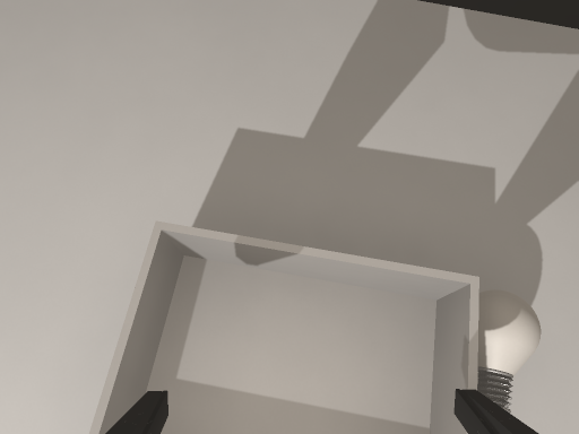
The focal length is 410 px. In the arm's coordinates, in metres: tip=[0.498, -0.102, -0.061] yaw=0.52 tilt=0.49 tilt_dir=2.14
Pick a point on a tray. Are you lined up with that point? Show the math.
Tray: at (291, 339)
Where the gripper would land: (307, 394)
Offset right in the picture ~ -0.006 m
Offset up in the picture ~ 0.020 m
Picture right, in the arm's axes = (cos(yaw), sin(yaw)) = (cos(0.52), sin(0.52)) = (0.868, 0.497)
Picture up, in the arm's axes = (-sin(yaw), cos(yaw)) = (-0.497, 0.868)
Move = offset right * picture right + offset up * picture up = -0.006 * (0.868, 0.497) + 0.020 * (-0.497, 0.868) = (-0.015, 0.014) m
New position = tip + move = (0.498, -0.102) + (-0.015, 0.014) = (0.483, -0.088) m
Length of the move = sqrt((-0.015)**2 + 0.014**2) = 0.021 m
Lined up (within 0.02 m)? 0.021 >= 0.02, so no
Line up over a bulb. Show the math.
Bulb: at (503, 341)
Where the gripper would land: (307, 394)
Offset right in the picture ~ 0.064 m
Offset up in the picture ~ 0.017 m
Picture right, in the arm's axes = (cos(yaw), sin(yaw)) = (cos(0.52), sin(0.52)) = (0.868, 0.497)
Picture up, in the arm's axes = (-sin(yaw), cos(yaw)) = (-0.497, 0.868)
Move = offset right * picture right + offset up * picture up = 0.064 * (0.868, 0.497) + 0.017 * (-0.497, 0.868) = (0.047, 0.047) m
New position = tip + move = (0.498, -0.102) + (0.047, 0.047) = (0.545, -0.055) m
Length of the move = sqrt(0.047**2 + 0.047**2) = 0.066 m
Lined up to begin with (within 0.02 m)? 0.066 >= 0.02, so no
